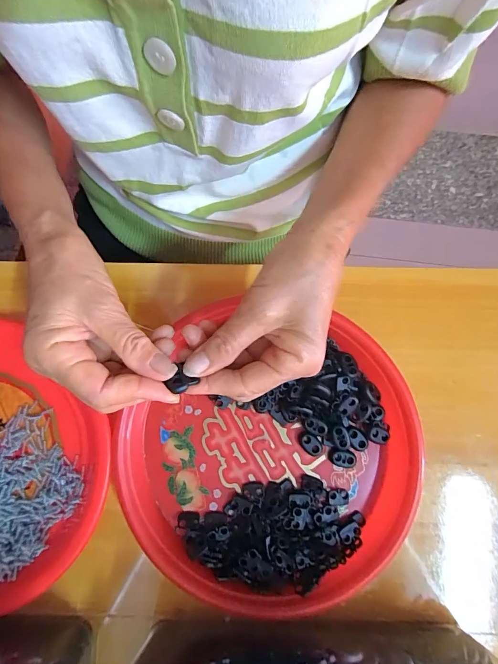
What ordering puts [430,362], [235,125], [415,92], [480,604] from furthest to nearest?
[430,362] > [480,604] > [415,92] > [235,125]

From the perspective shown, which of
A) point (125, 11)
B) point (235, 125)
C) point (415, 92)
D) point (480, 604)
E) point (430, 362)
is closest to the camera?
point (125, 11)

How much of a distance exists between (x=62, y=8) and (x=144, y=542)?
0.337m

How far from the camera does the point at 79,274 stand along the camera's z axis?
20.4 centimetres

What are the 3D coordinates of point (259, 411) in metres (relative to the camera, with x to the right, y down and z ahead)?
(0.008, 0.069, 0.309)

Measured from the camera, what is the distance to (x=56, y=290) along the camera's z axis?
0.197m

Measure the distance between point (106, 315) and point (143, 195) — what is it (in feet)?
0.470

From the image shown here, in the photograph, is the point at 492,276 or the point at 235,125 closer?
the point at 235,125

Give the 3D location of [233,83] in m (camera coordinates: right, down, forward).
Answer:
(-0.009, -0.131, 0.184)

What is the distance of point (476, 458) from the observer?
371 millimetres

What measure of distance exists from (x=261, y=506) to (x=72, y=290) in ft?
0.733

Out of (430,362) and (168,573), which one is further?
(430,362)

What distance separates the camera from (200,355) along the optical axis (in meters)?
0.221

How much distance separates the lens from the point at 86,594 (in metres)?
0.290

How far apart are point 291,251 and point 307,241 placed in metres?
0.011

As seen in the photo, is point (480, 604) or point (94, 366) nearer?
point (94, 366)

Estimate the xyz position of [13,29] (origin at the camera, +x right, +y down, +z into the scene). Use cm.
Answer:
(-11.9, -15.2, 16.9)

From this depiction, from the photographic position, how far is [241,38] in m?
0.161

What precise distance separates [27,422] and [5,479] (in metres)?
0.048

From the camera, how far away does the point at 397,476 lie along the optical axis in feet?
0.975

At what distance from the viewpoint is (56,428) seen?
305mm

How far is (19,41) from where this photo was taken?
6.84 inches

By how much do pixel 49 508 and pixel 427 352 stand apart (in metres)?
0.427
